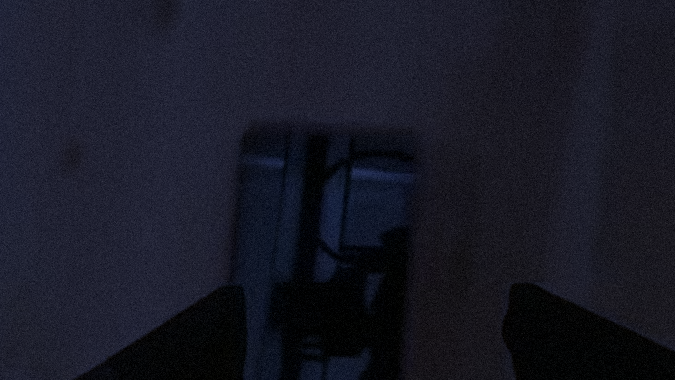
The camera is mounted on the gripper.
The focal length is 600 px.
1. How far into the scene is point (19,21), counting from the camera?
10.6 in
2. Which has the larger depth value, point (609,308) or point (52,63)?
Point (52,63)
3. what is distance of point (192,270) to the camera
9.7 in
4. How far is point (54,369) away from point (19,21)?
6.1 in
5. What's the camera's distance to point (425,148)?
9.6 in
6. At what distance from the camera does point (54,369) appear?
9.8 in
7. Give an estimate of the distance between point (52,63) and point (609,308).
10.1 in
